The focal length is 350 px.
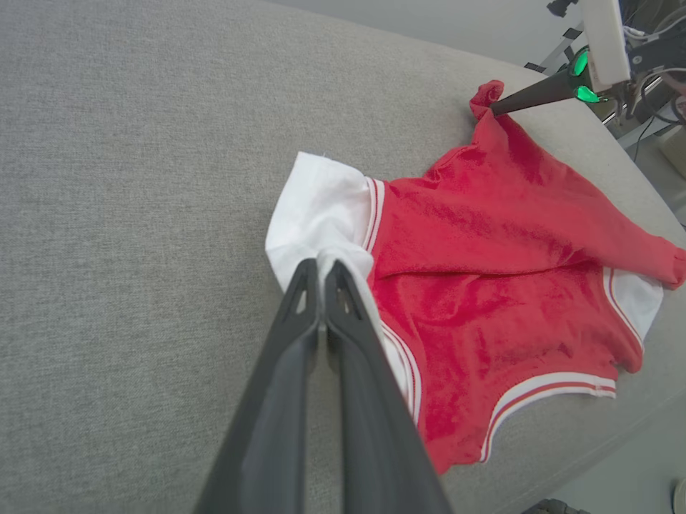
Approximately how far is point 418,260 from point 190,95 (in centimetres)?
19.3

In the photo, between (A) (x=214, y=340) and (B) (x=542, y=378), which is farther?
(B) (x=542, y=378)

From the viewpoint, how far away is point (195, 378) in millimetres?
166

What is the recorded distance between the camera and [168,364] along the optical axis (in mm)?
162

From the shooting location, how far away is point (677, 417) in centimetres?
90.4

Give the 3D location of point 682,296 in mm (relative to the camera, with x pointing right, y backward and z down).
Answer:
(396, -432, 46)

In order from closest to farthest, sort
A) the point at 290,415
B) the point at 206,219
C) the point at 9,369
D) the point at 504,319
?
1. the point at 290,415
2. the point at 9,369
3. the point at 206,219
4. the point at 504,319

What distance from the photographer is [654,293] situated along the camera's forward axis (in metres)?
0.381

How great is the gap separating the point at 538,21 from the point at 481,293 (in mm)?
734

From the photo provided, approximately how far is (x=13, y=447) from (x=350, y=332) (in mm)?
157

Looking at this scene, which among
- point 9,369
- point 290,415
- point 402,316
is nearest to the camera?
point 290,415

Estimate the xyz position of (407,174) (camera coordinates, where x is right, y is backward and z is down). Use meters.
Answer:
(0.052, -0.289, -0.068)

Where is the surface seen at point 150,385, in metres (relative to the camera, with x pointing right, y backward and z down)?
(-0.090, -0.156, 0.061)

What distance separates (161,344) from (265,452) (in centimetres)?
13.3

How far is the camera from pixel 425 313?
0.235 metres

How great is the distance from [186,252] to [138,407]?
0.080m

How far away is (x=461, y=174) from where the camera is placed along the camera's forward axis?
296 mm

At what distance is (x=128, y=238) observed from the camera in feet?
0.570

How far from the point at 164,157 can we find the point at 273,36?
18.3 centimetres

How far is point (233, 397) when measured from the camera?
0.171m

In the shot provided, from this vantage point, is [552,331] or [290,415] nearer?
[290,415]

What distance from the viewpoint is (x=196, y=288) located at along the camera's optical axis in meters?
0.180
